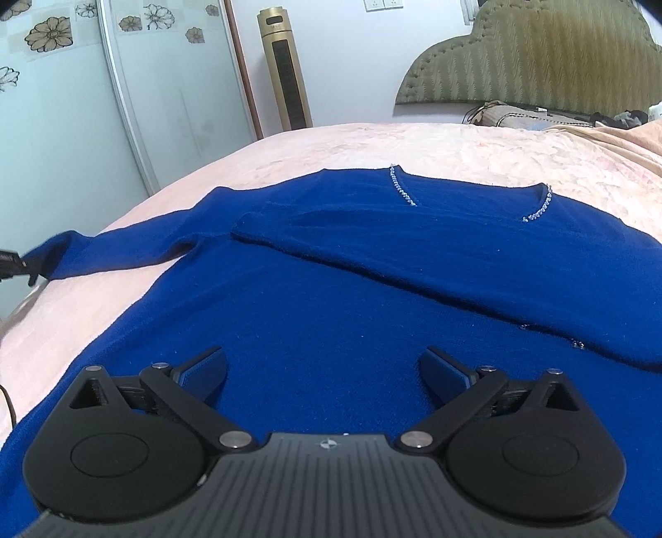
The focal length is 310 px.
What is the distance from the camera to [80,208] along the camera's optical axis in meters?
0.653

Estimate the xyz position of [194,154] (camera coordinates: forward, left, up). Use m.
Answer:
(1.083, 0.545, 0.491)

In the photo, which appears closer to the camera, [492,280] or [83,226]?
[492,280]

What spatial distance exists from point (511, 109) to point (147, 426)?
1329 millimetres

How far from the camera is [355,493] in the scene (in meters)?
0.042

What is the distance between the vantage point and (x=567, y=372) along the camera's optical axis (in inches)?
4.67

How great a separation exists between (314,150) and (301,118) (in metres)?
0.799

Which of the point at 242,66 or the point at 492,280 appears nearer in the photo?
the point at 492,280

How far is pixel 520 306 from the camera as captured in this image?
0.160m

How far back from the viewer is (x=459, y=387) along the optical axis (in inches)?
3.64

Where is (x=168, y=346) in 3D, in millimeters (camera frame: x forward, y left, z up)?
(187, 112, -49)

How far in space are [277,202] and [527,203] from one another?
0.902 feet

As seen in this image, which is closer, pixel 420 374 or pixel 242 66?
pixel 420 374

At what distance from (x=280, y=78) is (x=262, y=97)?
36.9 cm

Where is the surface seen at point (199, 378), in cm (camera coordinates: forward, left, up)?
(10.0, 4.7, -3.7)

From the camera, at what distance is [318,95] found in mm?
1338

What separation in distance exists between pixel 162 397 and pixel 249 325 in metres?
0.129

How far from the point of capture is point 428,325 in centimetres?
16.9

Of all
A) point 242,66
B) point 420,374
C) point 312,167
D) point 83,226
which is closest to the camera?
point 420,374

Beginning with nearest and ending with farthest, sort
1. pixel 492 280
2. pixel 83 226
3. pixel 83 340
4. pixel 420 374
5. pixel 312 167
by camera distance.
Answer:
pixel 420 374 < pixel 492 280 < pixel 83 340 < pixel 312 167 < pixel 83 226

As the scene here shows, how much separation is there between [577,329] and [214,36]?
1664 millimetres

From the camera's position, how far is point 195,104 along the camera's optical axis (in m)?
1.047

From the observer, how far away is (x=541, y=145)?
428 mm
